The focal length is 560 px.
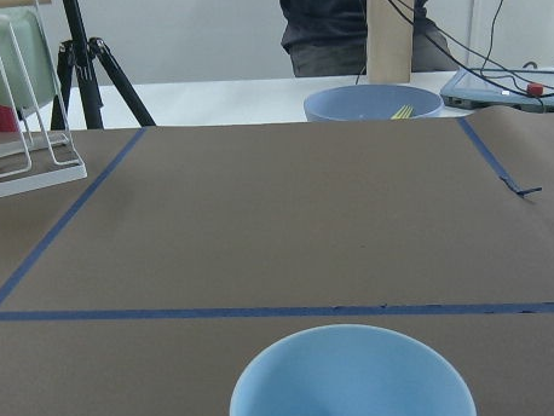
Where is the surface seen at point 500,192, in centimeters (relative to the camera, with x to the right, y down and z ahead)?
(20.0, -1.4, 50.1)

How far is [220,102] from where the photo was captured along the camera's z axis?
1225mm

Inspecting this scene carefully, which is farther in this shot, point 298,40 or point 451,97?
point 298,40

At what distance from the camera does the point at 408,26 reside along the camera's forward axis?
4.008ft

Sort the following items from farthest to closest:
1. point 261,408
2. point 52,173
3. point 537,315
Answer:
point 52,173 > point 537,315 > point 261,408

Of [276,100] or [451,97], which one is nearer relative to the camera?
[451,97]

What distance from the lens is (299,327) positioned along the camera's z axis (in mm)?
346

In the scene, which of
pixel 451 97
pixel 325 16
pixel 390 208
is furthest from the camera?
pixel 325 16

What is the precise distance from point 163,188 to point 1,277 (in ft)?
0.589

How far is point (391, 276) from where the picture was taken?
0.391m

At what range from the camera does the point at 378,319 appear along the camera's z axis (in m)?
0.348

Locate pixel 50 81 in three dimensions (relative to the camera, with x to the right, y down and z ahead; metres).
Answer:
(-0.239, -0.133, 0.606)

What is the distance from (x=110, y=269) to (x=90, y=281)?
1.8 cm

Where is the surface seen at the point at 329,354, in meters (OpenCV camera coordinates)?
(0.020, 0.055, 0.210)

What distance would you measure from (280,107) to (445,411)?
1.007m

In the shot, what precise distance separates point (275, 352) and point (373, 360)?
3.8 cm

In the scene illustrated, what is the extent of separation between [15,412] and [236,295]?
0.486ft

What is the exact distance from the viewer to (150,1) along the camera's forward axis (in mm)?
2454

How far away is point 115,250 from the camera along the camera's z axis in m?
0.450

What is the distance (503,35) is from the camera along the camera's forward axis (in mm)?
2467

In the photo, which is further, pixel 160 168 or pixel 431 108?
pixel 431 108

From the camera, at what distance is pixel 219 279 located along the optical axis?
1.318 feet

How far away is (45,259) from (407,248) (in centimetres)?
28.0
